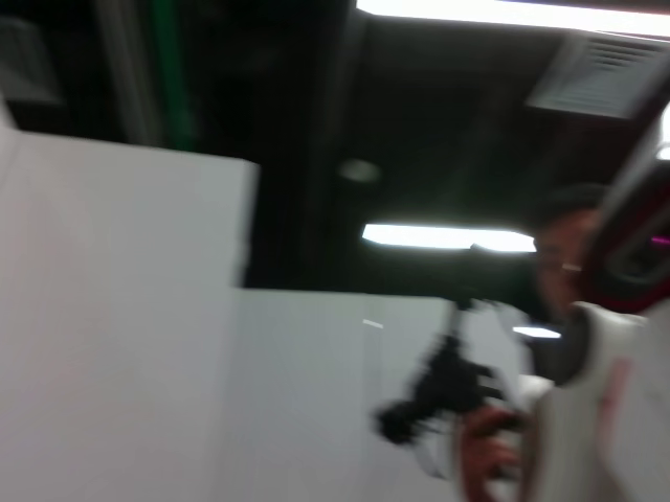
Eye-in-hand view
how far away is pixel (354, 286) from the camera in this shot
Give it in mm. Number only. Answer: 4005
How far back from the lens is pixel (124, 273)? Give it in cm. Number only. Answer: 94.6
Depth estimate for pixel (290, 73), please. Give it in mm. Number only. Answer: 2945
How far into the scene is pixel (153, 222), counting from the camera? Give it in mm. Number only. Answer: 996
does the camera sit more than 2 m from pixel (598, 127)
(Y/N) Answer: Y
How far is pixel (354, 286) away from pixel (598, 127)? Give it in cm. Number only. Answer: 165.4
